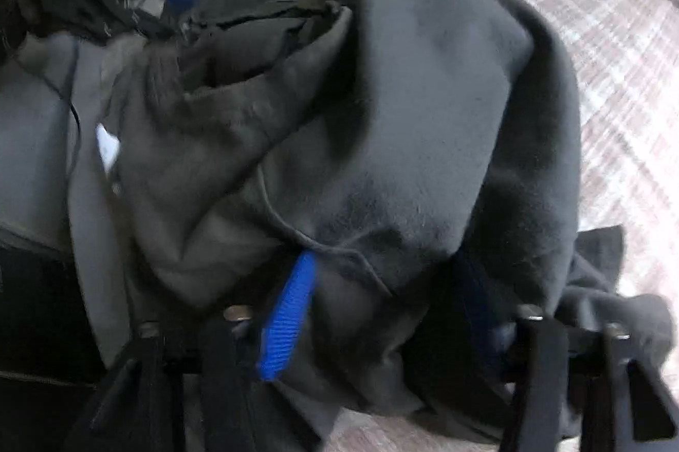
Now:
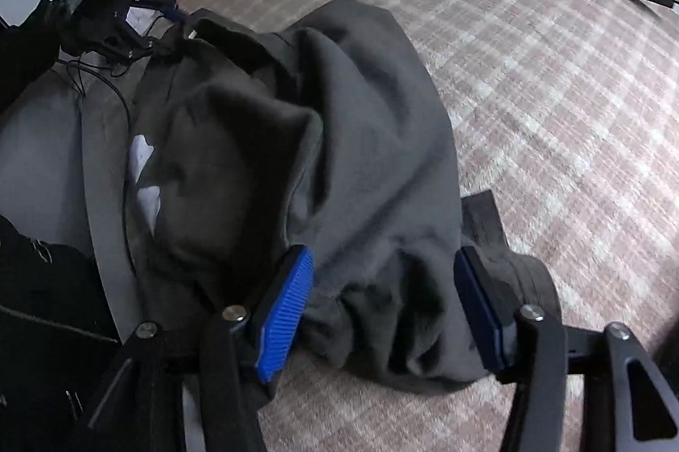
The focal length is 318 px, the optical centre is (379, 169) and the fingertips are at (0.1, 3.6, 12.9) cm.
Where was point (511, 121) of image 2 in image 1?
[623, 142]
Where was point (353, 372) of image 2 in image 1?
[426, 430]
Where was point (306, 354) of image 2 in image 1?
[364, 407]
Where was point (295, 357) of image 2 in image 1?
[347, 409]
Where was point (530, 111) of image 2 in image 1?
[638, 135]
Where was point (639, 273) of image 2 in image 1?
out of view
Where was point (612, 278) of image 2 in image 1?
out of view
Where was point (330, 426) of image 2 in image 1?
out of view
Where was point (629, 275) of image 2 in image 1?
out of view
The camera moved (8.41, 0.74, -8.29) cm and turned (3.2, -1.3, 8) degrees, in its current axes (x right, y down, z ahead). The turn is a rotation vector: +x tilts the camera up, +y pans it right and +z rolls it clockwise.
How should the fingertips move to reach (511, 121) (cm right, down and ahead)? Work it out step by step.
In image 1: (623, 142)
Lens distortion: too large to triangulate
Depth by eye ≈ 30.8 cm
Right of the camera ≈ 13.8 cm
Down from the camera ≈ -5.0 cm
From the fingertips = (right, down, depth) - fingertips = (13.8, -5.0, 30.8) - (0.1, 3.6, 12.9) = (13.7, -8.6, 17.9) cm
Between the fingers? no
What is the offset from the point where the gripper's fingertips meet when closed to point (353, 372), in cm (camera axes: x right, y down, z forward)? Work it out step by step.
In image 1: (426, 430)
Lens distortion: too large to triangulate
Depth by eye ≈ 22.8 cm
Right of the camera ≈ -2.2 cm
Down from the camera ≈ 17.2 cm
From the fingertips = (right, down, depth) - fingertips = (-2.2, 17.2, 22.8) - (0.1, 3.6, 12.9) = (-2.3, 13.6, 9.9) cm
Between the fingers? no
